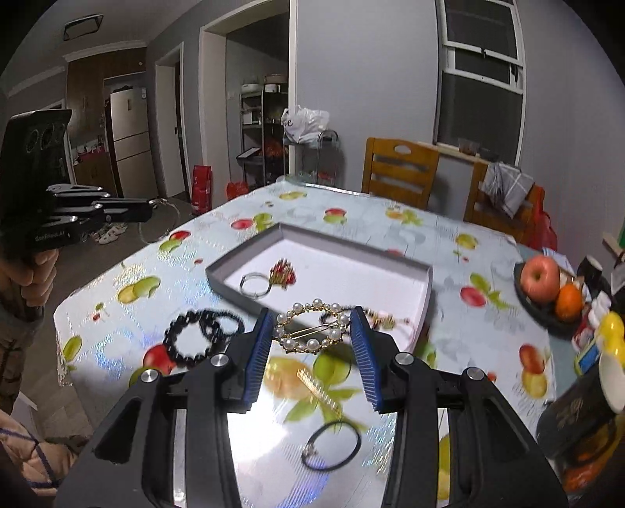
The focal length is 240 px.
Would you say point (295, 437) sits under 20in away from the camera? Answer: Yes.
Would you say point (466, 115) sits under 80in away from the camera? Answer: Yes.
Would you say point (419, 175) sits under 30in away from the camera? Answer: No.
